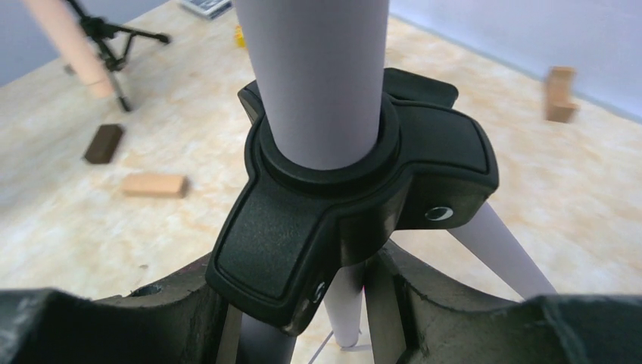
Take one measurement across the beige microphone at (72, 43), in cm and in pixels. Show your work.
Actual span ≈ 3.5 cm
Endpoints: (60, 52), (85, 34)
Span in pixels = √((85 − 60)² + (52 − 34)²) = 31 px
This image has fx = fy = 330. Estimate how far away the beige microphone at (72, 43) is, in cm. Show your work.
Depth = focal length × actual span / span in pixels = 330 × 3.5 / 31 = 37.3 cm
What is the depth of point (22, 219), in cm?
39.3
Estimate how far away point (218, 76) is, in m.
0.507
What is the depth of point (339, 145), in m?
0.072
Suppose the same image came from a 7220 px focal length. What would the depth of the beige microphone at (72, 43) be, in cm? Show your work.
Depth = focal length × actual span / span in pixels = 7220 × 3.5 / 31 = 815.2 cm
